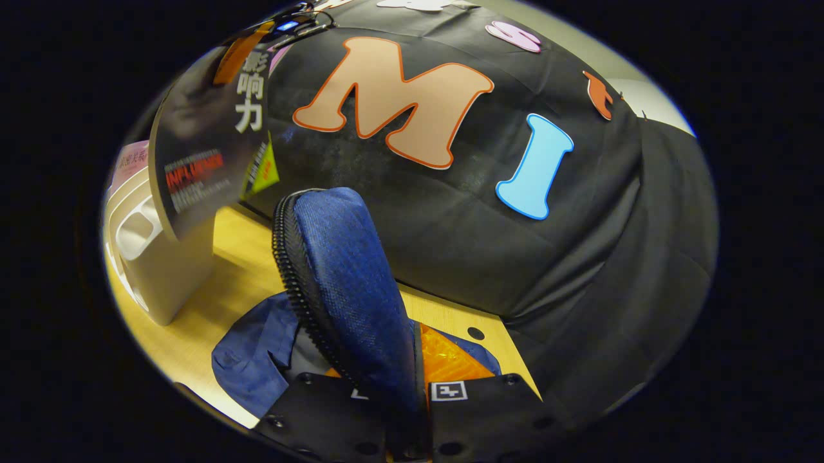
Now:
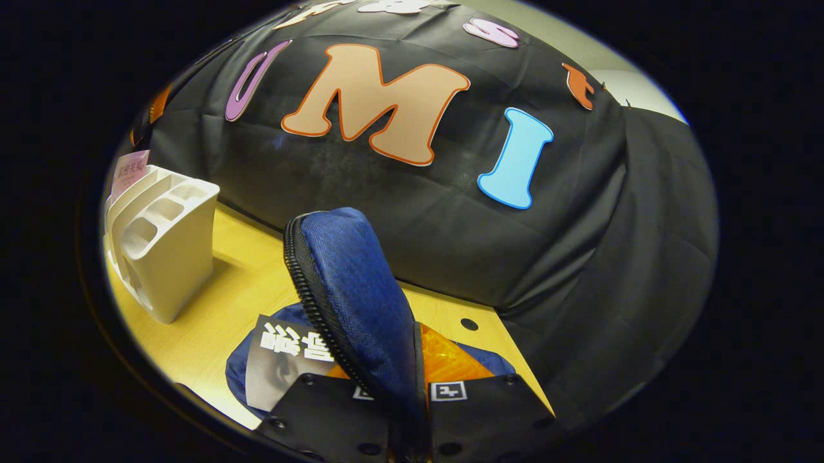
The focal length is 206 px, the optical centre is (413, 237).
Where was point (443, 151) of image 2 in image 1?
[463, 155]
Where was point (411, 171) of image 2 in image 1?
[427, 174]
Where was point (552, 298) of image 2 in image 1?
[557, 309]
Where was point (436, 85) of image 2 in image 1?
[458, 85]
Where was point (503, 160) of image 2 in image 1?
[523, 168]
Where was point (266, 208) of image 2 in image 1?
[272, 204]
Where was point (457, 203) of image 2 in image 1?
[473, 210]
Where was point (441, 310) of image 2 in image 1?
[448, 317]
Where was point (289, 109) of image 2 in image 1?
[302, 102]
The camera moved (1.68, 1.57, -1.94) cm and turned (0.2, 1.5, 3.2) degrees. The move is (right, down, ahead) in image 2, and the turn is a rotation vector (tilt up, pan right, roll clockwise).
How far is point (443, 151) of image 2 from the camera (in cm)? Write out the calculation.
Same point in image 1: (463, 155)
Lens distortion: too large to triangulate
Depth by eye ~ 42.1 cm
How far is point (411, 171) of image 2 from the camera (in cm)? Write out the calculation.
Same point in image 1: (427, 174)
Lens distortion: too large to triangulate
Depth by eye ~ 43.3 cm
